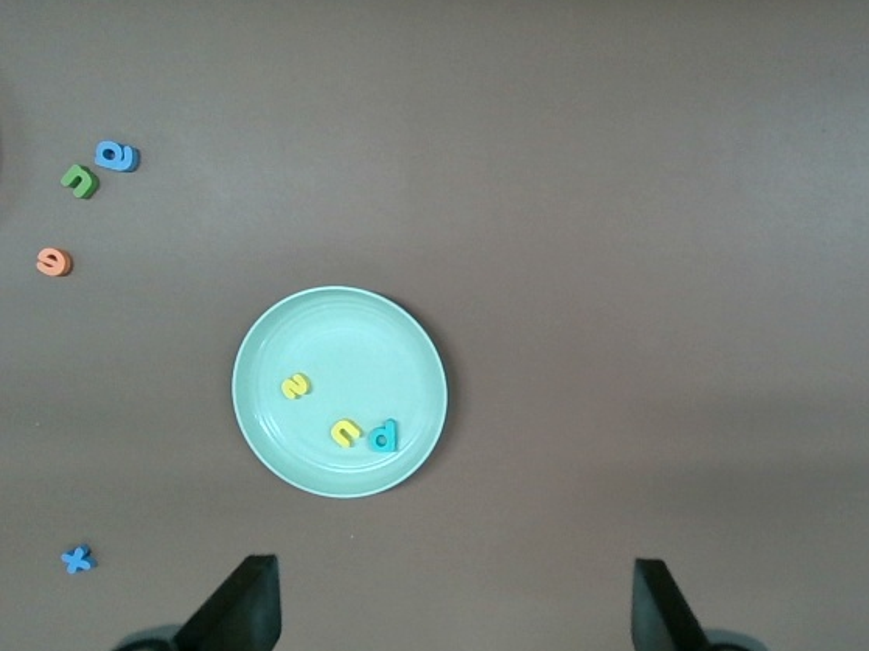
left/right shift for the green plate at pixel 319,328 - left 15.6 cm
